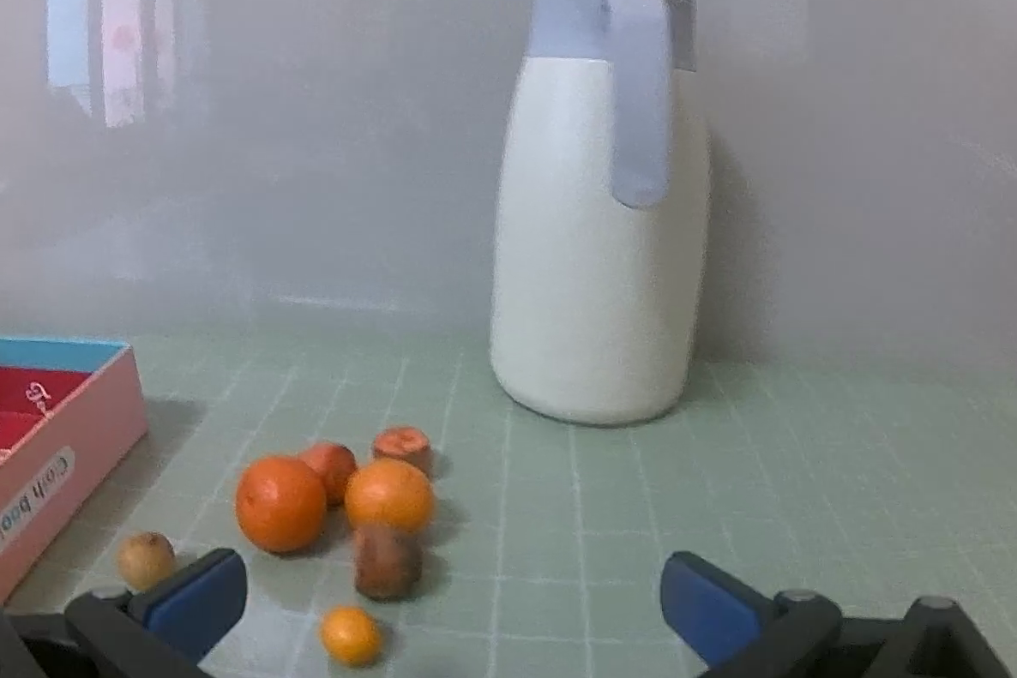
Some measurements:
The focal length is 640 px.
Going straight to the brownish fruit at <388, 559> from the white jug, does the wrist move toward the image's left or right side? left
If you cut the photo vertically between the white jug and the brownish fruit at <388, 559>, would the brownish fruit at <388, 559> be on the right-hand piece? no
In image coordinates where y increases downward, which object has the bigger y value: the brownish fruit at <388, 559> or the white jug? the brownish fruit
